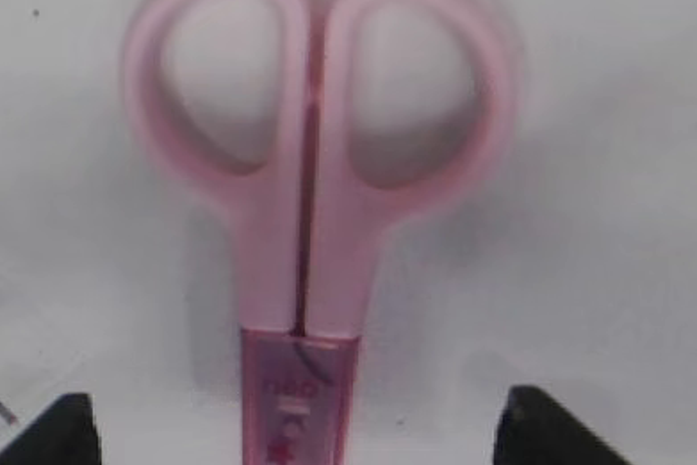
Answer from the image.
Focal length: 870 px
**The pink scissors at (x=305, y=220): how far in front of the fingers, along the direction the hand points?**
20 millimeters.

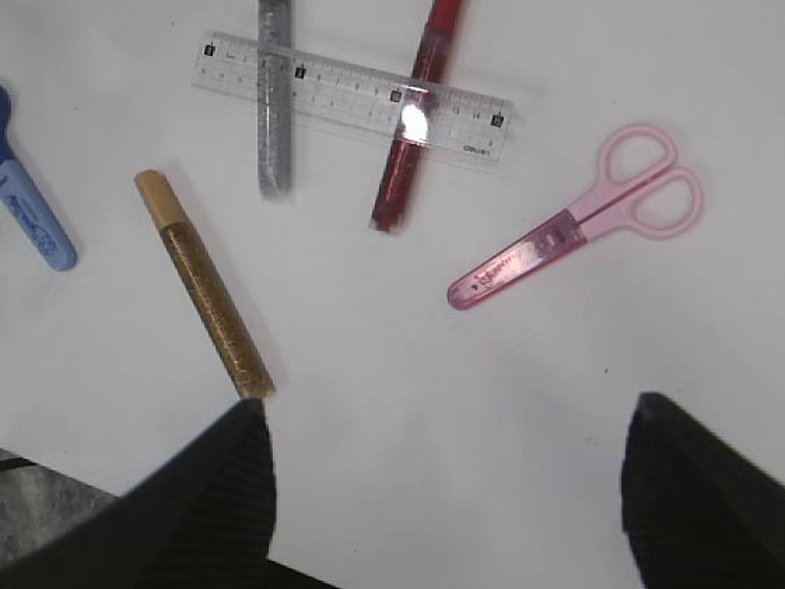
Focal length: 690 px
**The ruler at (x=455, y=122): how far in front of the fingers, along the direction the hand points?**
217 millimeters.

